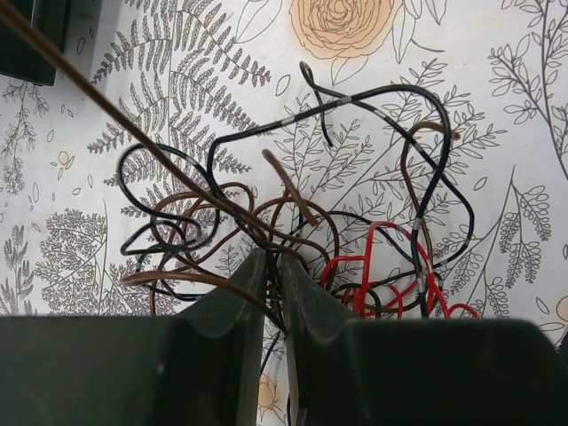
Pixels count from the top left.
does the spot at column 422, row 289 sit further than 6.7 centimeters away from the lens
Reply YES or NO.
YES.
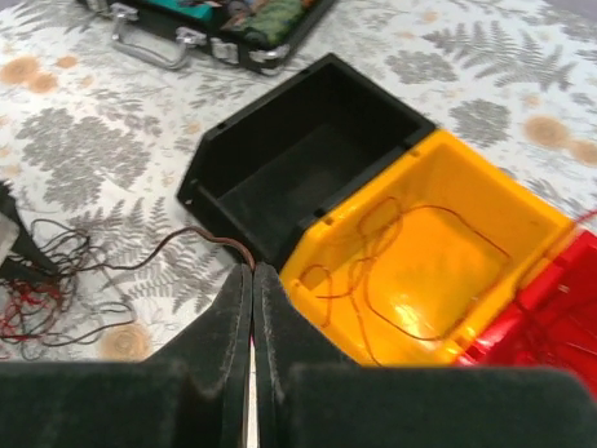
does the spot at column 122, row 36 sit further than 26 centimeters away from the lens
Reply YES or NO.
YES.
